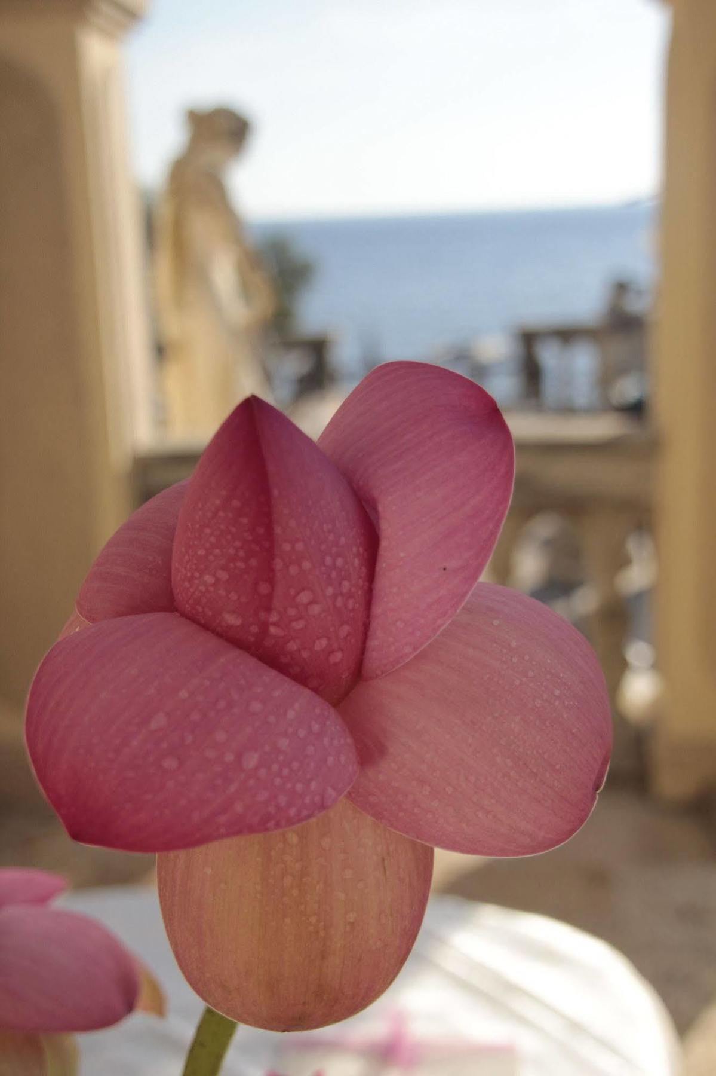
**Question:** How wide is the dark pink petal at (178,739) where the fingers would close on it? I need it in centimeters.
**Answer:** 4.2 centimeters

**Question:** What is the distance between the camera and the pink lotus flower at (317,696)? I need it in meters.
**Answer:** 0.307 meters

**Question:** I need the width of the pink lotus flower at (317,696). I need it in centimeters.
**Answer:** 10.4 centimeters

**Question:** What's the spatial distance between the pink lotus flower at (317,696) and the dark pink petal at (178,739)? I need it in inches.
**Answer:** 1.1 inches

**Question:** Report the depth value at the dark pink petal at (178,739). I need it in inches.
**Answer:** 11.7 inches

